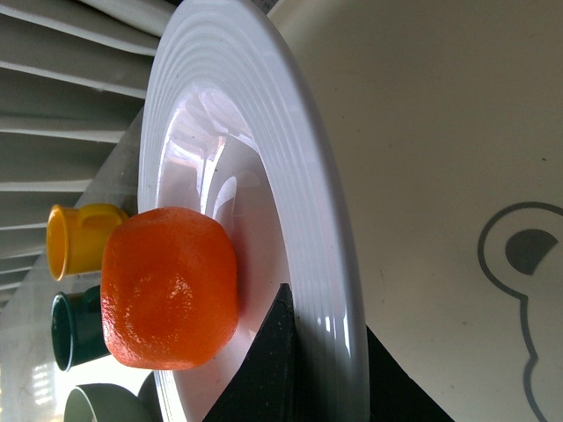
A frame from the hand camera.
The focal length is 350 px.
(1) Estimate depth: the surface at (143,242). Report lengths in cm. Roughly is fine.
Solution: 14 centimetres
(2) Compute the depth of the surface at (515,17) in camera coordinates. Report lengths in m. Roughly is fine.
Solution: 0.13 metres
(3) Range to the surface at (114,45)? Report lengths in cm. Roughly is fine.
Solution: 28 centimetres
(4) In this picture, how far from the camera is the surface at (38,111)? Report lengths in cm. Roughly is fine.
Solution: 34 centimetres
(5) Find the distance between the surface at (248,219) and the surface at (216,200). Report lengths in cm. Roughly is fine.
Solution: 3 centimetres
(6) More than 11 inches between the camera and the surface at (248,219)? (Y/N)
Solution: N
